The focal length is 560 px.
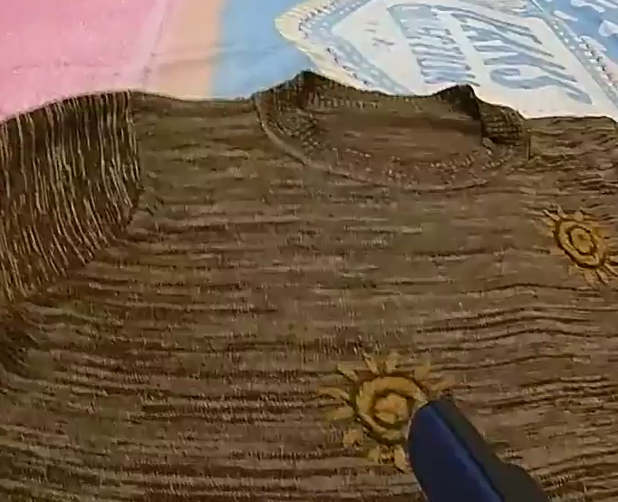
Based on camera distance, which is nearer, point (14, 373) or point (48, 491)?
point (48, 491)

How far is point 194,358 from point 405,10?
0.391 m

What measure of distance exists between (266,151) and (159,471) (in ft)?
0.649

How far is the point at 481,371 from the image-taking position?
0.230 m

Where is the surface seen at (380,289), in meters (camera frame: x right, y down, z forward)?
(0.034, 0.018, 0.260)

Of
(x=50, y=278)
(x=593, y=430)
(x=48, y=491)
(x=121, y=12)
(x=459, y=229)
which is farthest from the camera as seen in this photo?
(x=121, y=12)

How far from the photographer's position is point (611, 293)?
0.256 meters

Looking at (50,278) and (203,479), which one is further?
(50,278)

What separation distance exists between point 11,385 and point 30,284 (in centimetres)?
5.5

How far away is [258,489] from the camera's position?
18.9cm

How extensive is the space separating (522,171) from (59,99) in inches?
11.63

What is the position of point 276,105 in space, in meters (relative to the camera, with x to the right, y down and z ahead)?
(-0.019, -0.094, 0.355)

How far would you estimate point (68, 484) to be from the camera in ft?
0.593

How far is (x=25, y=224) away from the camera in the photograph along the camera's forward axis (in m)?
0.265

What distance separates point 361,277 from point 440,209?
0.232 feet

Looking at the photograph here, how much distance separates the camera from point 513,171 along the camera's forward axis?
32.6cm

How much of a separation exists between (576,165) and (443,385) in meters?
0.182

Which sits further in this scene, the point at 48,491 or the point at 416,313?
the point at 416,313

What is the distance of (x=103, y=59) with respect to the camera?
38.5cm

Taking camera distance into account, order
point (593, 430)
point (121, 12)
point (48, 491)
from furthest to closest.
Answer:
point (121, 12) > point (593, 430) > point (48, 491)

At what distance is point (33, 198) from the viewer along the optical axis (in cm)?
27.9

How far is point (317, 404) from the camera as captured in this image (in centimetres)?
21.6

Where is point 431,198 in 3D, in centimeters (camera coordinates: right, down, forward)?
(7.0, -2.8, 30.8)
